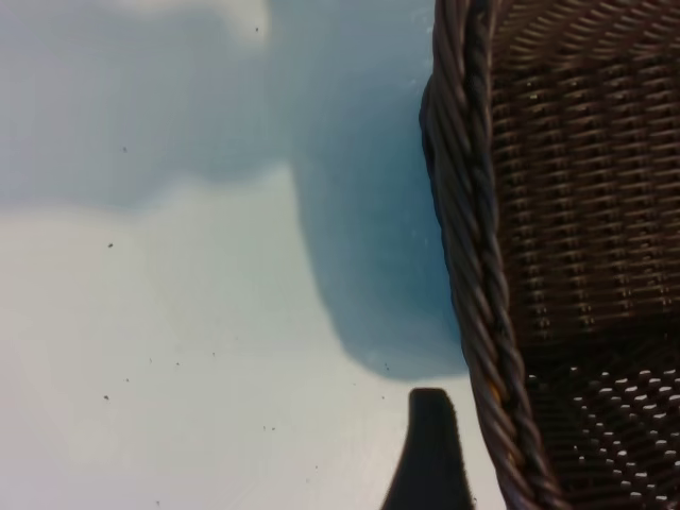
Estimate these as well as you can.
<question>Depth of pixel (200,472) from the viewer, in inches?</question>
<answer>5.8 in</answer>
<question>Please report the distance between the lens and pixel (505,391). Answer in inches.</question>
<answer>4.4 in</answer>
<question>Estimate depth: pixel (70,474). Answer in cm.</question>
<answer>14.0 cm</answer>
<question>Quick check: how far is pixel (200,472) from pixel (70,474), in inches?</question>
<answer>1.3 in</answer>
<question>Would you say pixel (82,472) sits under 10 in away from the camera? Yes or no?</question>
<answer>yes</answer>
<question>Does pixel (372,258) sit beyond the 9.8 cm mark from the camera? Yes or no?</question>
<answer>yes</answer>
